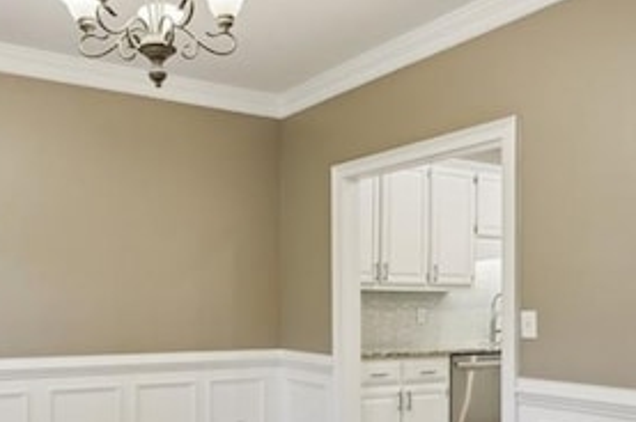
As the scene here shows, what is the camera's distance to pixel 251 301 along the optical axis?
506cm

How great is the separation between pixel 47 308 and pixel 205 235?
123 cm

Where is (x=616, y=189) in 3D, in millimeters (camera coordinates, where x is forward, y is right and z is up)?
(3143, 1253, 72)

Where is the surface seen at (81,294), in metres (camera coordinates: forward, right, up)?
(4.33, -1.53, -0.54)

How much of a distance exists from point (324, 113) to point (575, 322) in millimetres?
2350

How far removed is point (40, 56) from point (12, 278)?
138 cm

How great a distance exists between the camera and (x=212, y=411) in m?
4.73

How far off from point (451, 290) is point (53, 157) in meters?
3.43

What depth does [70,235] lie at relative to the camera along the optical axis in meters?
4.34

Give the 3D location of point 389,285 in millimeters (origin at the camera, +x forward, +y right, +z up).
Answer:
(5467, 536, -599)

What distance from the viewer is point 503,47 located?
3.69m

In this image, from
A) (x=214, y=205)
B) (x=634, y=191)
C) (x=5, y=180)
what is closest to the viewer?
(x=634, y=191)

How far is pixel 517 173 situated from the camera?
354cm

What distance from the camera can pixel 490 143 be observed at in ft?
12.2

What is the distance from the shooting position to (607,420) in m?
3.03

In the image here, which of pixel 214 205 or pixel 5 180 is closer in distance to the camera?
pixel 5 180

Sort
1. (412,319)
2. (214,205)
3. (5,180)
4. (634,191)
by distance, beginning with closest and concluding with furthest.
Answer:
1. (634,191)
2. (5,180)
3. (214,205)
4. (412,319)

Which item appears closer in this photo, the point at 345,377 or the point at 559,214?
the point at 559,214

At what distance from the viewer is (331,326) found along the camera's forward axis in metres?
4.66

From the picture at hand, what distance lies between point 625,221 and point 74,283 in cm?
312

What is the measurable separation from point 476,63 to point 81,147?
8.00 ft

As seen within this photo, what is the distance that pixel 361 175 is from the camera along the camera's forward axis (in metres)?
4.64

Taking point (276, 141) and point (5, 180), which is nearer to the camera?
point (5, 180)
